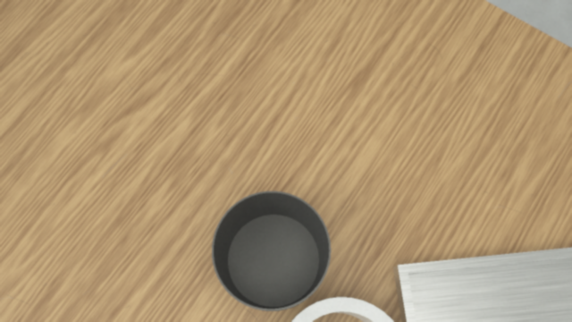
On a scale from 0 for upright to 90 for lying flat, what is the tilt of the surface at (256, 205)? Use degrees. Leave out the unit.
2
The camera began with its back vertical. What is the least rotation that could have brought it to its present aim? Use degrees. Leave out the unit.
73
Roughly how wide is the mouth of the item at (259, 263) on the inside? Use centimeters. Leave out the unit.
8
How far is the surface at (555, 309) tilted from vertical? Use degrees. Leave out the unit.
90
